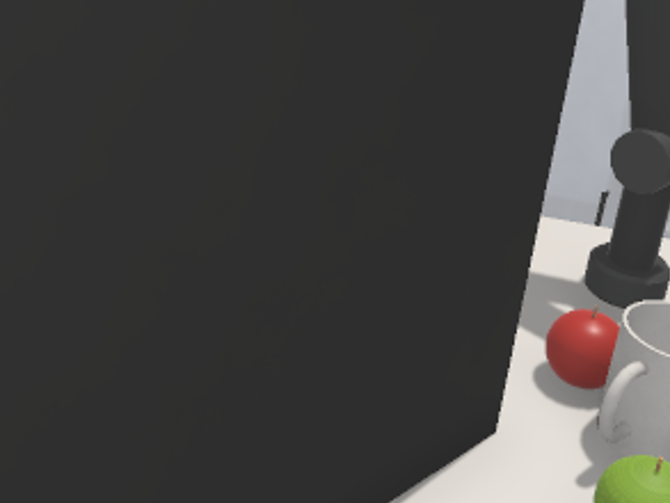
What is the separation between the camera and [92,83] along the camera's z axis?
362mm

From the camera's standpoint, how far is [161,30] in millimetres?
373

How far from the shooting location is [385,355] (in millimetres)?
591

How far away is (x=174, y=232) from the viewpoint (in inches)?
16.76

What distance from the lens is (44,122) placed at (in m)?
0.35
